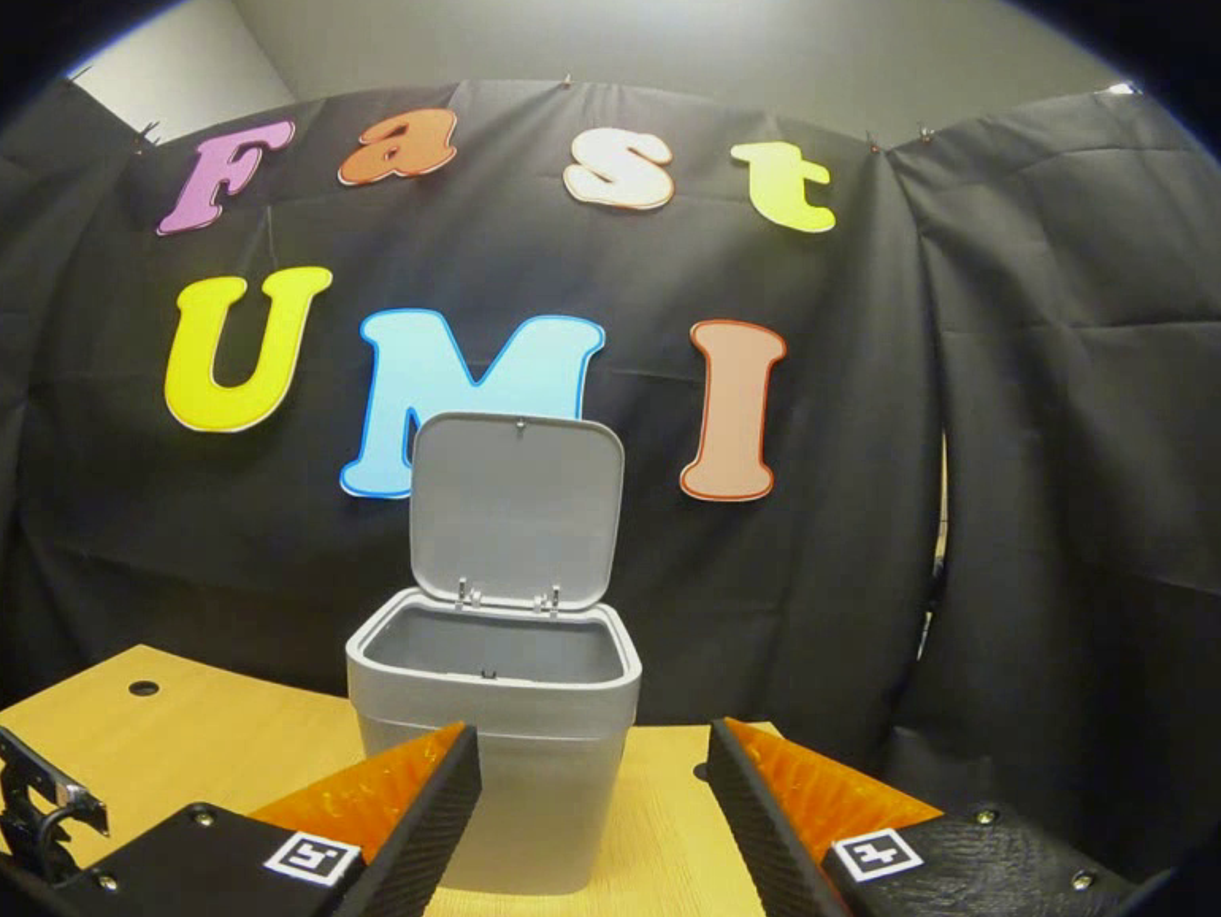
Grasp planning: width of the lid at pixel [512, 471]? 19 cm
